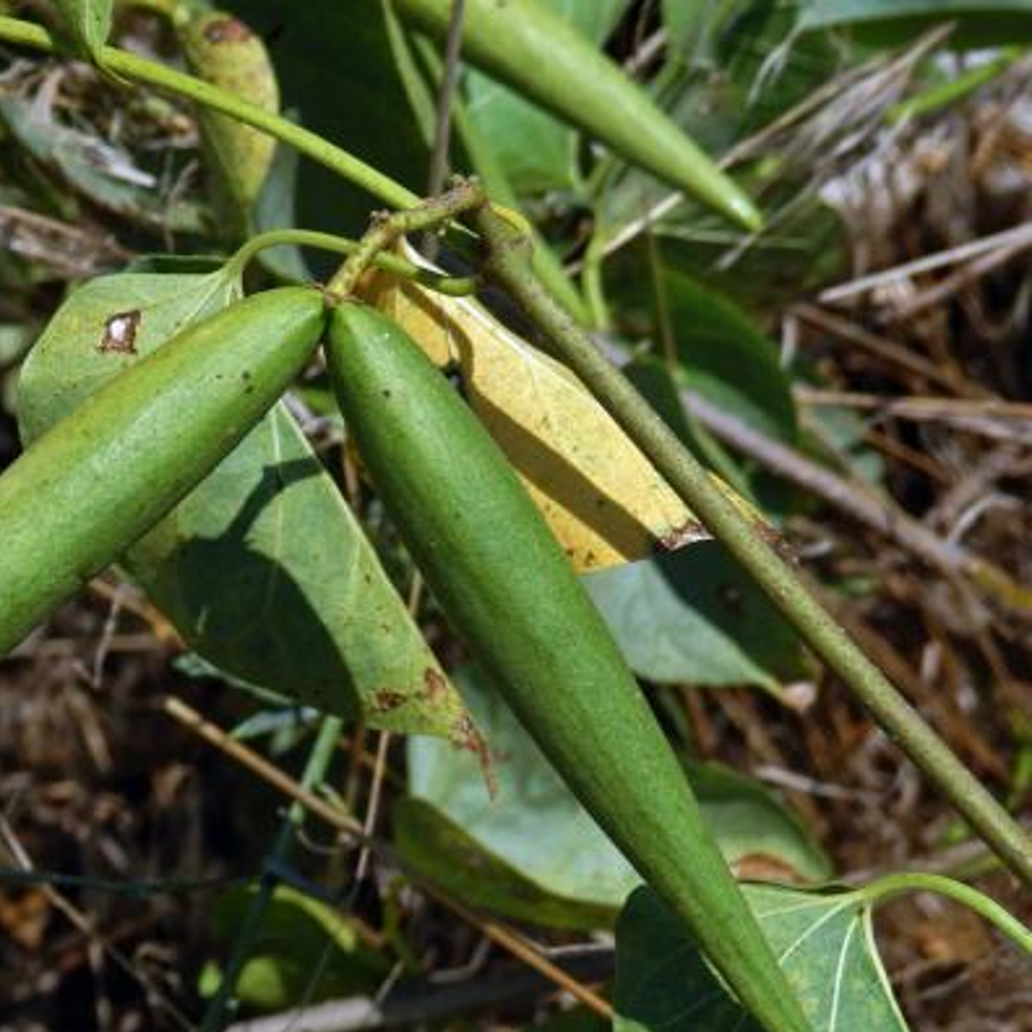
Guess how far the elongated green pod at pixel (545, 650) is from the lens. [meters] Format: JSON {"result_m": 0.283}
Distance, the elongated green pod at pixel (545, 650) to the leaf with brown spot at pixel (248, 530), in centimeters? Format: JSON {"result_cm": 6.2}
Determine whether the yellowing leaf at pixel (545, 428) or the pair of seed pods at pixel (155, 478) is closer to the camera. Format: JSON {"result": "pair of seed pods"}
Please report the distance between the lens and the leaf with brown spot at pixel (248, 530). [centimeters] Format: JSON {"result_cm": 33.7}
